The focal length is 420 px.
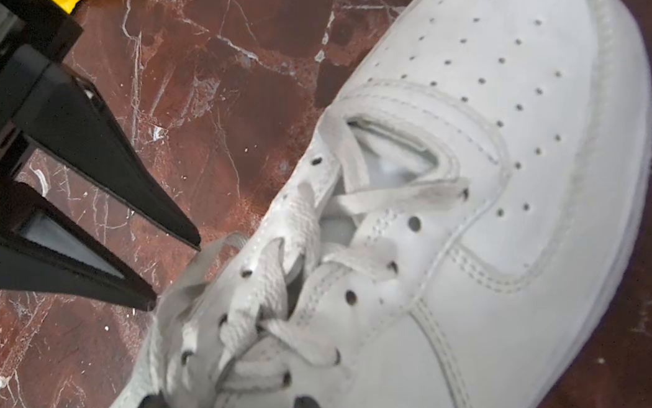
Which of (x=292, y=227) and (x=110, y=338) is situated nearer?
(x=292, y=227)

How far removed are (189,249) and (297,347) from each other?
15.1 centimetres

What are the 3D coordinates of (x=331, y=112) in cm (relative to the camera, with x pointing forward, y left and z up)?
(13.5, -0.1, 2.7)

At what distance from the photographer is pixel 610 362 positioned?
0.16m

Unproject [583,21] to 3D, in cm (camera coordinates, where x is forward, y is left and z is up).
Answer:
(13.4, -6.9, 4.8)

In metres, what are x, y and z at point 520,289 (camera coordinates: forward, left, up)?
(0.127, -0.048, -0.020)

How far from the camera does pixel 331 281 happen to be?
0.365 feet

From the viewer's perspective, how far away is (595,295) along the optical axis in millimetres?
137

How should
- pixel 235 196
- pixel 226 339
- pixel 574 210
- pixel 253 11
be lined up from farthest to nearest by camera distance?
pixel 253 11 > pixel 235 196 > pixel 574 210 > pixel 226 339

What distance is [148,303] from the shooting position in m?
0.15

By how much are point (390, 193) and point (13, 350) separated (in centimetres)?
32.3

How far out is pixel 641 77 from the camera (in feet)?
0.46

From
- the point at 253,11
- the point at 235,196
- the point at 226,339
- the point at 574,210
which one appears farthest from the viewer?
the point at 253,11

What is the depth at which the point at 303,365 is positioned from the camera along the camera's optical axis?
104 mm

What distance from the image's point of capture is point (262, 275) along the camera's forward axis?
11.0 centimetres

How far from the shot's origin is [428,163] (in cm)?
12.3

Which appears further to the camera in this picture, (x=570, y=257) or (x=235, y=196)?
(x=235, y=196)

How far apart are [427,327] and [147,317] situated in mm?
181

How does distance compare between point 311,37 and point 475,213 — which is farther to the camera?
point 311,37

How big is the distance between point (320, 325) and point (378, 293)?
0.02m

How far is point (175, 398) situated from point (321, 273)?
4.5 centimetres

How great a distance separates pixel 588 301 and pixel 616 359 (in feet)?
0.11

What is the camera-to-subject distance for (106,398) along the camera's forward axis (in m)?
0.24
